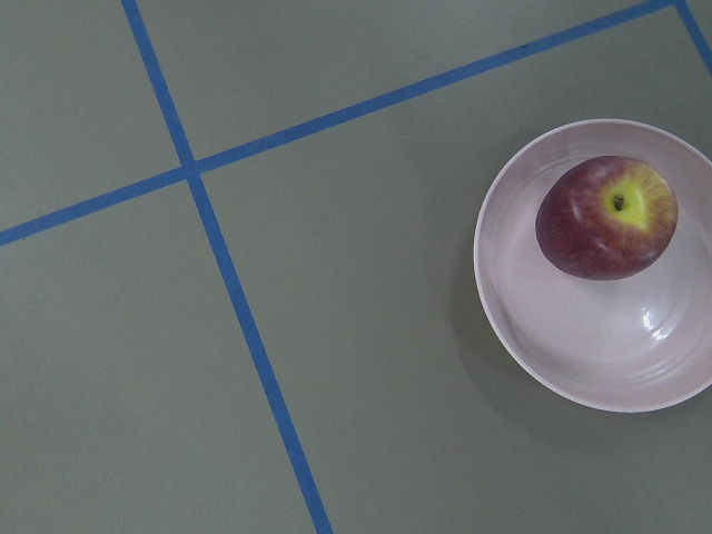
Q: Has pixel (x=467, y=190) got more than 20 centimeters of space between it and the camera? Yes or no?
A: yes
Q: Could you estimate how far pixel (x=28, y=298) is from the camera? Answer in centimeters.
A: roughly 34.9 centimeters
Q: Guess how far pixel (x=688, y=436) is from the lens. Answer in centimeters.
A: roughly 35.8 centimeters
